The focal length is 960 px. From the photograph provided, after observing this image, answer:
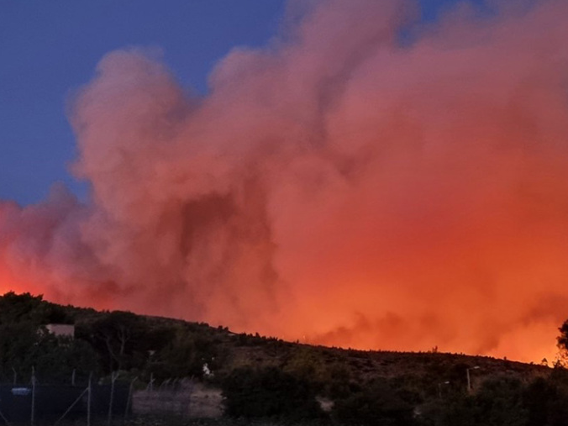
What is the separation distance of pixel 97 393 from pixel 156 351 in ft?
147

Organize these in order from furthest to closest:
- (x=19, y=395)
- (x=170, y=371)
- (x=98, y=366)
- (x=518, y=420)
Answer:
(x=170, y=371) → (x=98, y=366) → (x=518, y=420) → (x=19, y=395)

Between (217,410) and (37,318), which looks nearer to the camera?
(217,410)

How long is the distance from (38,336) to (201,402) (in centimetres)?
1139

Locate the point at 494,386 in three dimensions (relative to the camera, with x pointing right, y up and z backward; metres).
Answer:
(9.33, -7.73, -43.03)

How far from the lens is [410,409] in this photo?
43558 millimetres

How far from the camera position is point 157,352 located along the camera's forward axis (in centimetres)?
7717

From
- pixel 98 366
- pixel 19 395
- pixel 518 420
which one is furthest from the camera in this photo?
pixel 98 366

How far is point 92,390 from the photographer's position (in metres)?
33.9

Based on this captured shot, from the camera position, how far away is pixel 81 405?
1316 inches

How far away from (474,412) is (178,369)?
97.1ft

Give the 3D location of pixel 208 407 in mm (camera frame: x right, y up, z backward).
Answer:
(-3439, -8918, -43600)

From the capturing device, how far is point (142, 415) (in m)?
37.3

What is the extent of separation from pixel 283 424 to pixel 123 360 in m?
38.6

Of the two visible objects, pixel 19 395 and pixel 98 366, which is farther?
pixel 98 366

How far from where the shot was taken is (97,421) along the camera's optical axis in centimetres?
3349

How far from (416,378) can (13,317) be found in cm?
3185

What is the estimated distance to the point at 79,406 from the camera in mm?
33372

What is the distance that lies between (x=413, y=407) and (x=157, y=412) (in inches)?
512

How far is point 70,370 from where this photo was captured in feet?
153

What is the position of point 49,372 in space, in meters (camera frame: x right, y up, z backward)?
(-11.28, -7.70, -45.62)

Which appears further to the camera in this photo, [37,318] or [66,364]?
[37,318]

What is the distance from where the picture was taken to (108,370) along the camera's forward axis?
74.0 m
